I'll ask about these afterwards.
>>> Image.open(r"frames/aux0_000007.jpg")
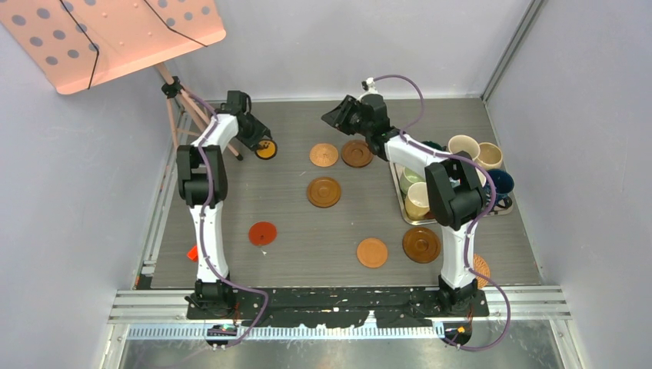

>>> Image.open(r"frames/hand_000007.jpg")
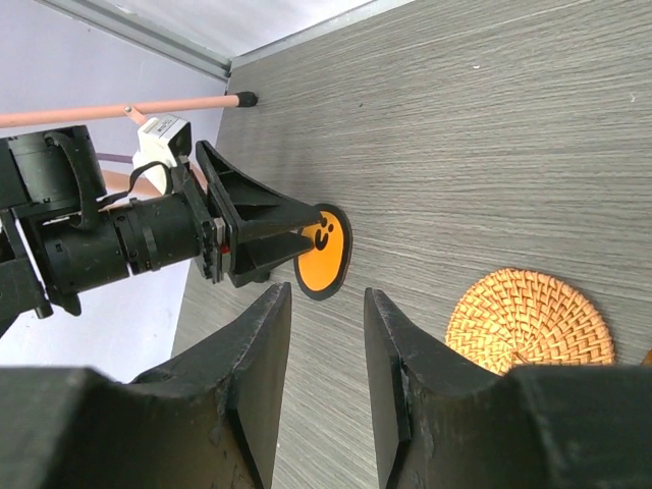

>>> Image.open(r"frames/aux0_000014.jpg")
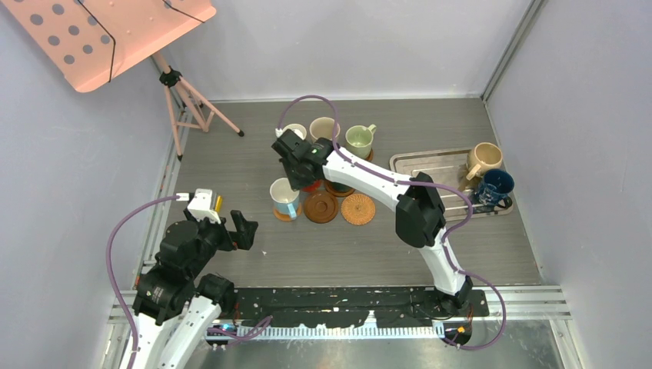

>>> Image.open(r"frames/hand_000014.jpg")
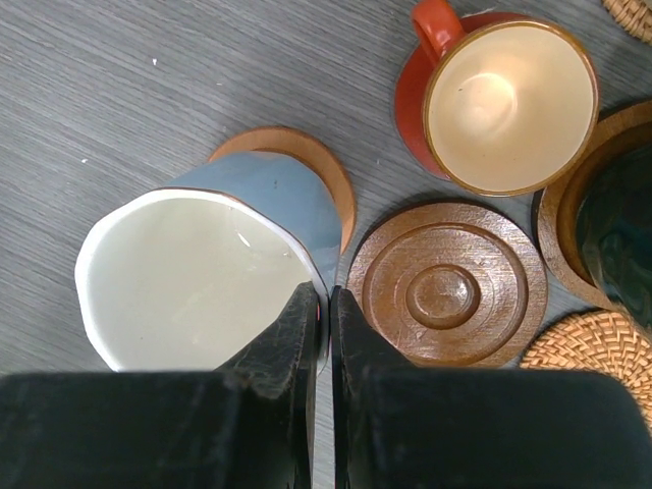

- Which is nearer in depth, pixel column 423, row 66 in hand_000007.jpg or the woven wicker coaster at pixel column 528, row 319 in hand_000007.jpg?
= woven wicker coaster at pixel column 528, row 319 in hand_000007.jpg
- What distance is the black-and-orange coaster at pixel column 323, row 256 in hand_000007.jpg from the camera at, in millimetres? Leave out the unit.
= 405
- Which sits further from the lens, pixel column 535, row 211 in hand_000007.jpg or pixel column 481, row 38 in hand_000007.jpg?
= pixel column 481, row 38 in hand_000007.jpg
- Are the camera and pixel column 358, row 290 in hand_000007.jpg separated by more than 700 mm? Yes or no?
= No
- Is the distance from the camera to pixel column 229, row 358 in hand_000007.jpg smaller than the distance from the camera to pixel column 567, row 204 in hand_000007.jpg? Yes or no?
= Yes
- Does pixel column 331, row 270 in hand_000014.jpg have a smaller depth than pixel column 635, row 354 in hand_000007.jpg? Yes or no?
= Yes
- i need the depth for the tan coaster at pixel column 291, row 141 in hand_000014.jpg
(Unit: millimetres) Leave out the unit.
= 230
